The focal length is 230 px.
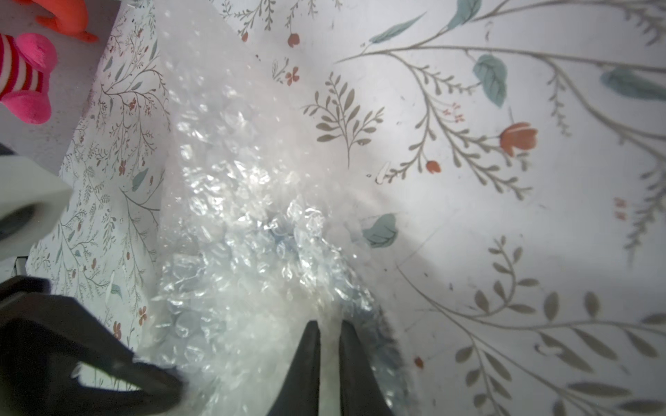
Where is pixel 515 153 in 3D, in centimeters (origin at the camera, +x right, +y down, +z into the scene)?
(7.0, -1.8, 8.8)

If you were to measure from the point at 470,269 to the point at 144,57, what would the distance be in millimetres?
402

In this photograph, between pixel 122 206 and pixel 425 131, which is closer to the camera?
pixel 425 131

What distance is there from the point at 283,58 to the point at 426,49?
0.318 ft

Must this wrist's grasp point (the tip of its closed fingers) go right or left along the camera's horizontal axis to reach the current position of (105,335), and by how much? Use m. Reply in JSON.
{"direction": "left", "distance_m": 0.124}

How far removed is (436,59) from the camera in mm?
109

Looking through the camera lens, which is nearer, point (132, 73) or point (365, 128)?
point (365, 128)

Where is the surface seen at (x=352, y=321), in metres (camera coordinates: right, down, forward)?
(0.010, 0.052, 0.110)

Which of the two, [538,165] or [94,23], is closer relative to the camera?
[538,165]

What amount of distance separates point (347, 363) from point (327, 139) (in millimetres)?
100

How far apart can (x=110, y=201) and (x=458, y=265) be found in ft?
1.156

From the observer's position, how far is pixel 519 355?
0.258 ft

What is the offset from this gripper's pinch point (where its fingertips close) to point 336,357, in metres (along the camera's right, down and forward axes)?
(0.002, 0.017, 0.014)

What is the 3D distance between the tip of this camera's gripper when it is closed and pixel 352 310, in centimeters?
1.9

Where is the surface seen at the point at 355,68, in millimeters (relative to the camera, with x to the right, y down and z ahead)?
(14, -71, 131)

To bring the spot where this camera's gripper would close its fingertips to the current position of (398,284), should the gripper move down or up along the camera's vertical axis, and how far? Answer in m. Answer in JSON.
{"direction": "up", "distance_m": 0.018}

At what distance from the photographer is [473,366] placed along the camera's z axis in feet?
0.276

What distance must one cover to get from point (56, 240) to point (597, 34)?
571 mm

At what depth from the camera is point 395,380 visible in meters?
0.095

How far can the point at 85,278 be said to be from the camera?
0.880ft

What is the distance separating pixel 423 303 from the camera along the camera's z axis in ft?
0.313

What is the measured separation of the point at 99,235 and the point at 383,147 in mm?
336

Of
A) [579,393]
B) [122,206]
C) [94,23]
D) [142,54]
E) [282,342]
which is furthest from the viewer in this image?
[94,23]

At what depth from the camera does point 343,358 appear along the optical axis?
0.250ft

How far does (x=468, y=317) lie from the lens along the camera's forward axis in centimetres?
8.7

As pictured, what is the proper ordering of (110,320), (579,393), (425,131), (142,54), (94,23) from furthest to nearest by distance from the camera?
(94,23)
(142,54)
(110,320)
(425,131)
(579,393)

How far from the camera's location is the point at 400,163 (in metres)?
0.110
